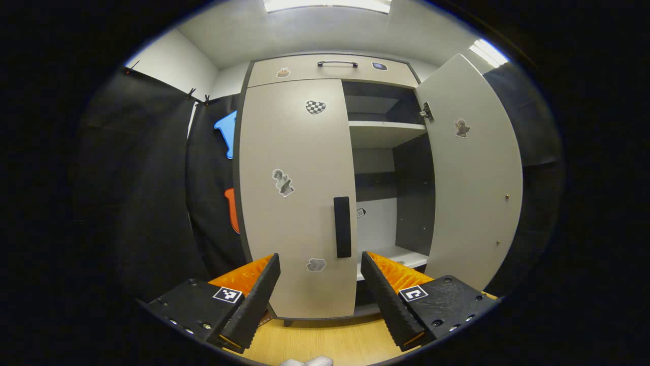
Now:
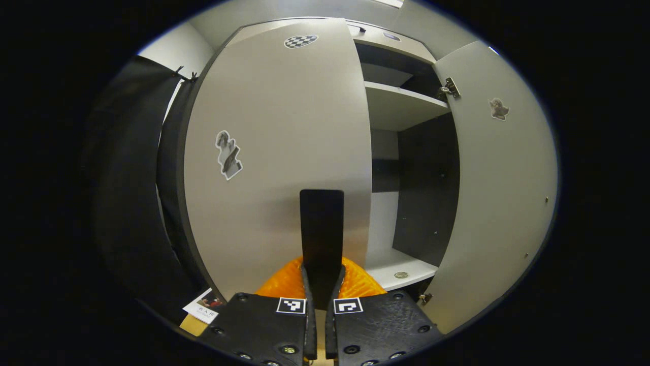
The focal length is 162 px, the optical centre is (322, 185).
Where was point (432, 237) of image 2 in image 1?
[422, 231]
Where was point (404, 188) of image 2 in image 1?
[400, 194]
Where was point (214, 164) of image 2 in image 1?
[272, 188]
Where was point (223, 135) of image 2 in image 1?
[278, 171]
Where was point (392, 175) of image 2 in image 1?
[390, 184]
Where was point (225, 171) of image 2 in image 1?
[282, 192]
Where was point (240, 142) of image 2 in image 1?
[288, 176]
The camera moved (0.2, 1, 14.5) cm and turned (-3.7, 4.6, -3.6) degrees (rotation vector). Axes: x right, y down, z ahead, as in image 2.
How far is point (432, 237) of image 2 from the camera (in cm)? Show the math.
Match in image 1: (422, 231)
Lens distortion: too large to triangulate
Depth by eye ≈ 30.9 cm
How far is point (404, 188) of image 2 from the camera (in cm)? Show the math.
Match in image 1: (400, 194)
Lens distortion: too large to triangulate
Depth by eye ≈ 44.5 cm
